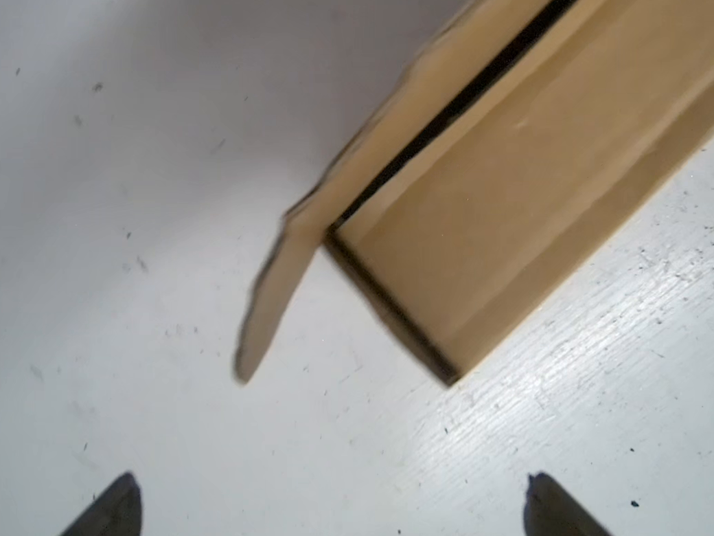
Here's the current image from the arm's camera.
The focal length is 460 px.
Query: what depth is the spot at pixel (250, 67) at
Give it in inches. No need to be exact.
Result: 11 inches
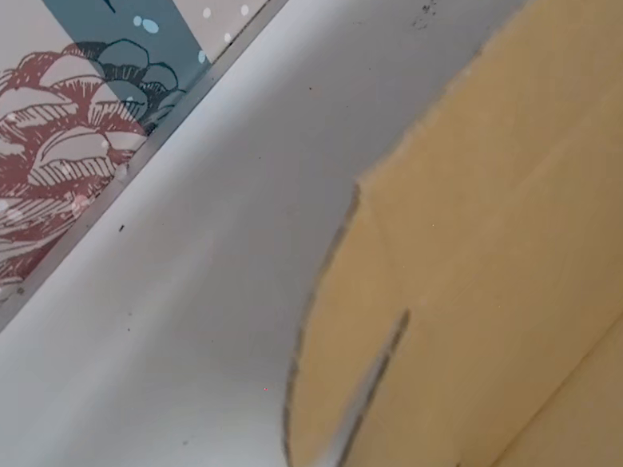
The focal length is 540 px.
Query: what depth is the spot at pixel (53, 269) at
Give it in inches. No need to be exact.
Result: 17 inches
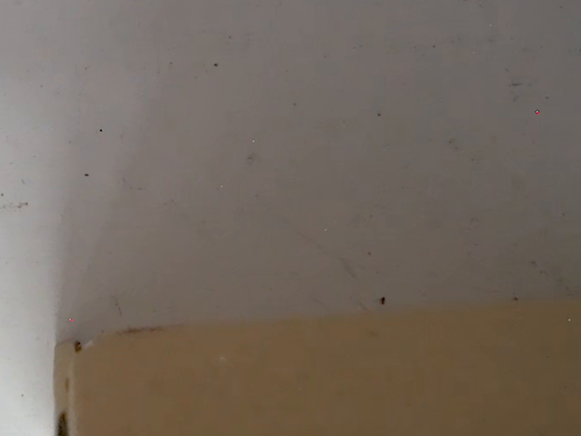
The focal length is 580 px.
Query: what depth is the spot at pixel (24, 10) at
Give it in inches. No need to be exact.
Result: 9 inches
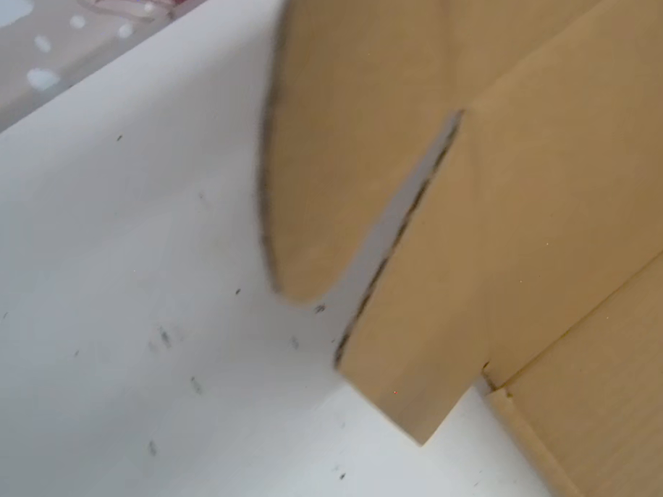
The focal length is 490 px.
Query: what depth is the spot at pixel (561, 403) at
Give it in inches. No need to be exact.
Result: 10 inches
